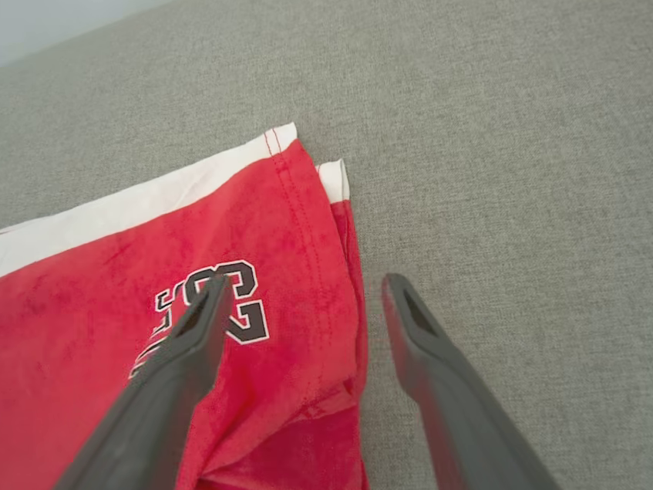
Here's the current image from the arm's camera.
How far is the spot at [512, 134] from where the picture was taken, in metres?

I'd say 0.177 m.

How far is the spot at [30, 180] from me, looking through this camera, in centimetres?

Roughly 24.7 cm from the viewpoint.

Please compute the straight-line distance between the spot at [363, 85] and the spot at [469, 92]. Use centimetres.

Estimated: 5.6 cm.

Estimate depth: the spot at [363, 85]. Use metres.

0.208 m or so.

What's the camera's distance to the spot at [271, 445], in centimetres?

Roughly 14.2 cm from the viewpoint.

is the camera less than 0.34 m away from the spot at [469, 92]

Yep

